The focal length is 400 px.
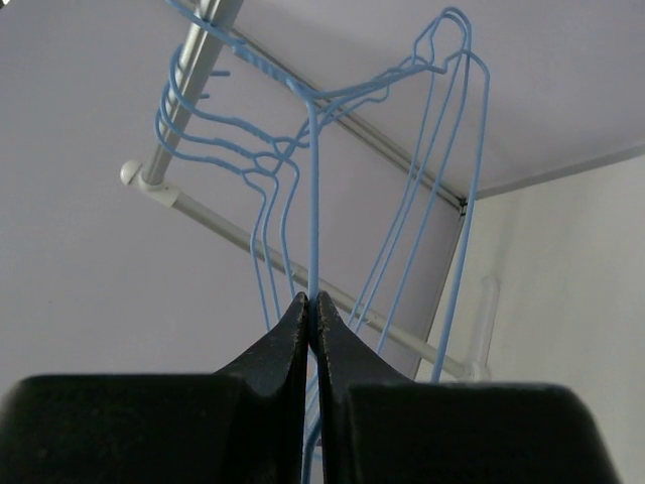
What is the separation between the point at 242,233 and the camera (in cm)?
46.0

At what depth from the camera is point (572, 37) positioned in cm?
53.8

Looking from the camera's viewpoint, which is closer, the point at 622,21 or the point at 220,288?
the point at 622,21

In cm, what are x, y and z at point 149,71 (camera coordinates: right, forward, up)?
(-31.3, 70.9, 31.6)

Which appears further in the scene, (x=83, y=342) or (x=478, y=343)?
(x=478, y=343)

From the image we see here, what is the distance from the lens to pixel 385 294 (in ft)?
2.812

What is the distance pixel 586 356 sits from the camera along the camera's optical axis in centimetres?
54.0

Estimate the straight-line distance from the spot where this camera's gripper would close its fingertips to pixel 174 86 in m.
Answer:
0.171

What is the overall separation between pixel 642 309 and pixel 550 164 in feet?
1.134

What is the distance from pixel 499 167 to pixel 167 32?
709 millimetres

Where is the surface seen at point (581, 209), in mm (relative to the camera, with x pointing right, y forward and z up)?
(441, 666, 62)

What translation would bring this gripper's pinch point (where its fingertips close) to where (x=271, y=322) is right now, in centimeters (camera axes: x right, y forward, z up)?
(-9.2, 59.8, -12.5)

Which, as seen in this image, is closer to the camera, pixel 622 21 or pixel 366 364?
pixel 366 364

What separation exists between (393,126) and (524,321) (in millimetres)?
466

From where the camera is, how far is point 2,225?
23.17 inches

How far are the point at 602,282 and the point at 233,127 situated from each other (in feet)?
2.210

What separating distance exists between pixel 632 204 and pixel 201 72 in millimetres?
656

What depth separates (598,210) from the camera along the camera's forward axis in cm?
63.8

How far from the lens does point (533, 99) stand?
2.125 ft

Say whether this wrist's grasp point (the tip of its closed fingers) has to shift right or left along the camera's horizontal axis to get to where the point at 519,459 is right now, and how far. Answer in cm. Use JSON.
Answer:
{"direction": "right", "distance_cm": 1.9}

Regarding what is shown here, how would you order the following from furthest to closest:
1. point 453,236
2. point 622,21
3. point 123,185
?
point 453,236 → point 123,185 → point 622,21

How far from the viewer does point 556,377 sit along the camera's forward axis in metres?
0.559

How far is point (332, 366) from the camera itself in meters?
0.081

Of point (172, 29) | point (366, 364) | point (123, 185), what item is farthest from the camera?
point (172, 29)

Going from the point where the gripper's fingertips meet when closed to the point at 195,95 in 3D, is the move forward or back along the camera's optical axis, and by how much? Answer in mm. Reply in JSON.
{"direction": "forward", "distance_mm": 100}

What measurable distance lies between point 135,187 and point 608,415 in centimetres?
61.9

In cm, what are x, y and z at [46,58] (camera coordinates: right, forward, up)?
(-45.4, 64.2, 30.7)
